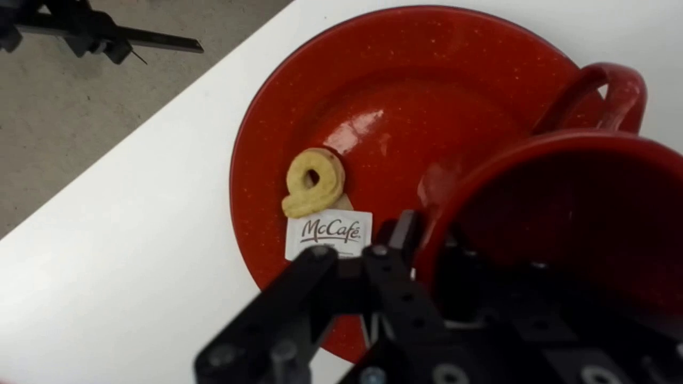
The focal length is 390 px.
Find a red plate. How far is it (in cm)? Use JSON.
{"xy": [423, 80], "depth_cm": 25.5}
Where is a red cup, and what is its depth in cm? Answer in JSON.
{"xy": [568, 203], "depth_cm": 18.7}
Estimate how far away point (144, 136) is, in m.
0.318
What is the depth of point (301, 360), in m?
0.088
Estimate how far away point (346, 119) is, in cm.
27.5
